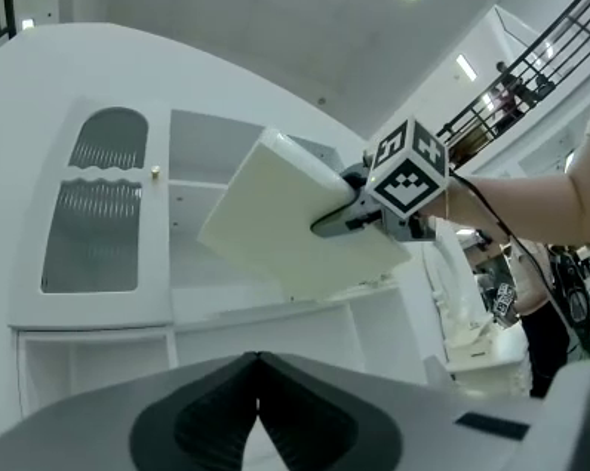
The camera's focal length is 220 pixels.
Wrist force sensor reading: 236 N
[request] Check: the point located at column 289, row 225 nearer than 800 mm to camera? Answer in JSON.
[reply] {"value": true}
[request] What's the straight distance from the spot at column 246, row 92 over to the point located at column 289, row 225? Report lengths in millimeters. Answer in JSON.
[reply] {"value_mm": 1341}
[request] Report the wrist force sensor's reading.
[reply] 236 N
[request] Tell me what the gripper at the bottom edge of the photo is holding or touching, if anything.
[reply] The gripper at the bottom edge doesn't appear to be holding or touching anything.
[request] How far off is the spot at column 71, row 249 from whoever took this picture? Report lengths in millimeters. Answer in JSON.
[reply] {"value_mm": 272}
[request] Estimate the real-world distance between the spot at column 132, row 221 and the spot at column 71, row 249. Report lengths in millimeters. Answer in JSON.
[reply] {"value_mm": 125}
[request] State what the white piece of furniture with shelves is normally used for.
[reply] It is normally used for storing or displaying things.
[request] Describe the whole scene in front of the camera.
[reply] A white cabinet with open shelves and a ribbed-glass door fills the left and middle of the view, while a person's arm reaches in from the right with a gripper device bearing a cube of black-and-white markers. That device holds a pale, flat, panel-like object in front of the shelves. Behind it are a cluttered room and an upper level with a dark railing.
